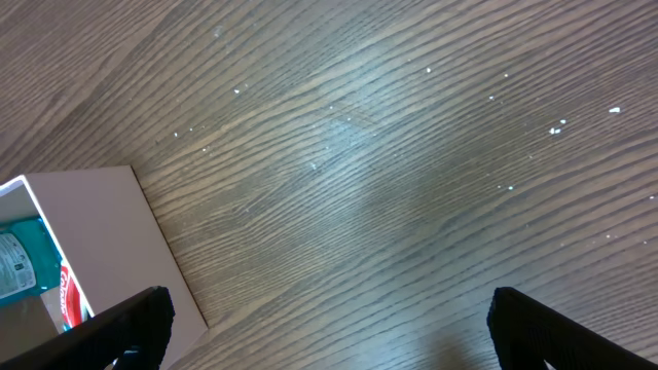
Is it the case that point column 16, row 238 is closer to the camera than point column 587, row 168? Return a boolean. false
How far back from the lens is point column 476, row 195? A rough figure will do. 276 millimetres.
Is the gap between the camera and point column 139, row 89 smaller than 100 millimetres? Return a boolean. false
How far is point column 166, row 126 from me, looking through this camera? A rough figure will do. Close to 324 millimetres.
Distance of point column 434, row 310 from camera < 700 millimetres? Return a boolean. true
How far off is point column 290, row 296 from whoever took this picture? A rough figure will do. Close to 320 millimetres.
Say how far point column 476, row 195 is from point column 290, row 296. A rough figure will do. Close to 192 millimetres.
